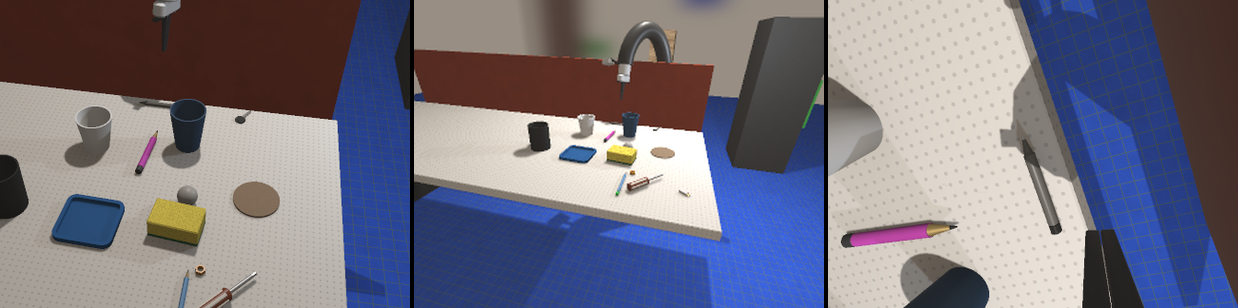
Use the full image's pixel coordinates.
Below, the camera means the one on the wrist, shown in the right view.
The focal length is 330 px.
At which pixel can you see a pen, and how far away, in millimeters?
(1041,188), 289 millimeters

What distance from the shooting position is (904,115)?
323mm

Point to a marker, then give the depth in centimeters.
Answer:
(893, 234), 34.9 centimeters

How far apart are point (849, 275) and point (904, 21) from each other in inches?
11.27

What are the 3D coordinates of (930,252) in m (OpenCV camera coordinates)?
(-0.103, 0.101, 0.360)

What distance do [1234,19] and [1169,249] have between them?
950mm

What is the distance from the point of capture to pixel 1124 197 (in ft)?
3.185

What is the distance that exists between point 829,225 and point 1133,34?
0.763 meters

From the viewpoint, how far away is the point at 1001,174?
0.309m

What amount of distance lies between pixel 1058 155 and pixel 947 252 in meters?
0.160

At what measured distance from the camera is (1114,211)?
0.994 m

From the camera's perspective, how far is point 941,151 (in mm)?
322

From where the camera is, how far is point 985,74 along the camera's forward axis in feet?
0.941

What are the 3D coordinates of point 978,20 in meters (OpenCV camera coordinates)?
(-0.043, -0.108, 0.276)

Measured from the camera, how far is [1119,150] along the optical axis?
0.937 meters

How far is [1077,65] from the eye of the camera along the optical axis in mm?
908
